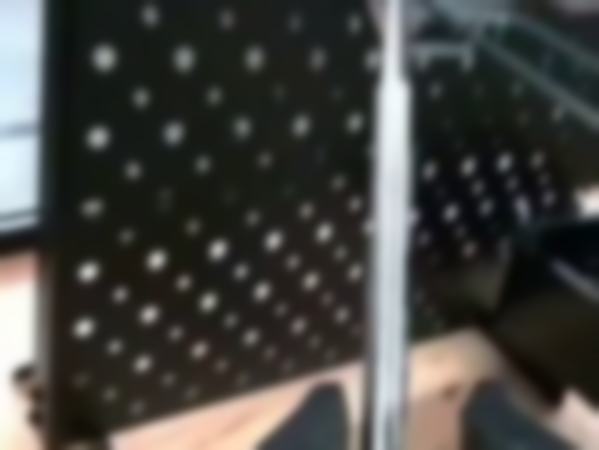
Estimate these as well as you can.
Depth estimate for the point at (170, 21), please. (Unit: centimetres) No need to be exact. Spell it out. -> twenty-three centimetres
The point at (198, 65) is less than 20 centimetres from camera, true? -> nope
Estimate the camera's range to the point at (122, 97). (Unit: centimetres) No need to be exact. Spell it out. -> twenty-four centimetres
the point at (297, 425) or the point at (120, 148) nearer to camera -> the point at (297, 425)
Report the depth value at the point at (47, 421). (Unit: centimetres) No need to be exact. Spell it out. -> thirty centimetres
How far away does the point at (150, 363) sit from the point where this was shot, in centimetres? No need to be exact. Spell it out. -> thirty-one centimetres
